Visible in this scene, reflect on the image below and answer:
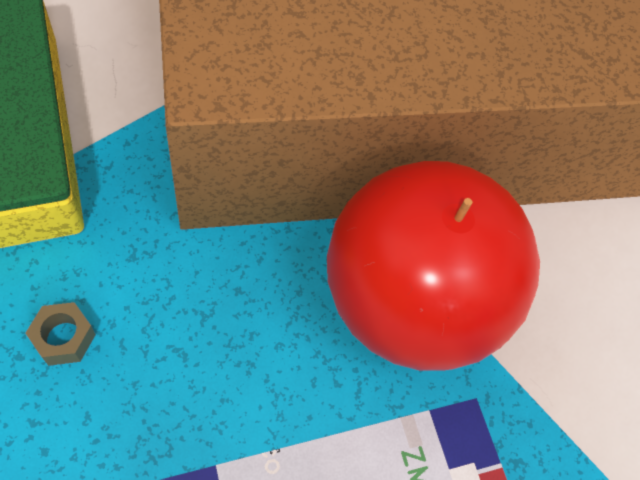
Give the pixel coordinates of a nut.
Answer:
[50,321]

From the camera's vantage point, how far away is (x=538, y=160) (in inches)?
10.58

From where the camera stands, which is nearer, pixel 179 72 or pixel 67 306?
pixel 179 72

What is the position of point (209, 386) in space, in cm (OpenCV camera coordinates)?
(-4.0, 5.3, 25.0)

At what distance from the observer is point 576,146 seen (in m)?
0.263

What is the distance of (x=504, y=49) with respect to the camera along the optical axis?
24.7 centimetres

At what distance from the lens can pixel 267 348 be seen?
0.850ft

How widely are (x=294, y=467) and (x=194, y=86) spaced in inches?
5.29

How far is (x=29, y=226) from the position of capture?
10.08 inches

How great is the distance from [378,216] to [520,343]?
0.094 metres

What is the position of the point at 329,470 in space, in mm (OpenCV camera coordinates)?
(3, 81, 241)

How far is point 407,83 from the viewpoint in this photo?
0.770 feet

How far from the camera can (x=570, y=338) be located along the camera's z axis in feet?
0.905

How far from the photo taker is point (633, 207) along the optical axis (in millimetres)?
309

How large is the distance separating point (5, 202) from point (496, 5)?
192 mm

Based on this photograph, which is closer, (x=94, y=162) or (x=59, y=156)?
(x=59, y=156)

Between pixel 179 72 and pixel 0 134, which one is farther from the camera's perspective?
pixel 0 134

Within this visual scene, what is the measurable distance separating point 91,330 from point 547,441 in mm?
172
